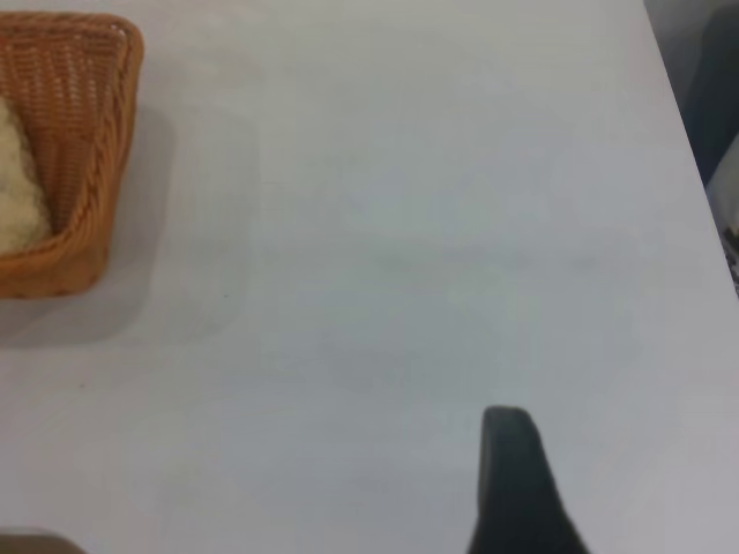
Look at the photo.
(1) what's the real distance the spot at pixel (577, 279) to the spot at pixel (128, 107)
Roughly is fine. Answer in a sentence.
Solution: The distance is about 31 centimetres.
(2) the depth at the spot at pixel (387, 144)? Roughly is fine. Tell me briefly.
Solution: Estimated at 54 centimetres.
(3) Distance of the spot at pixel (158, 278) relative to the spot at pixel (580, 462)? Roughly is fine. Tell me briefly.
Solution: Best guess: 29 centimetres.
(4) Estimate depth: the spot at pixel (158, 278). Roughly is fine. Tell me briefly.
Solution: Somewhere near 47 centimetres.
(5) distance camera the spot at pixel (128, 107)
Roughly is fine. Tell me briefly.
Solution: Around 43 centimetres.
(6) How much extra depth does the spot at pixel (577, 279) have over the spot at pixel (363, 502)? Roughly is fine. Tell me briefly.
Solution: Close to 8 centimetres.
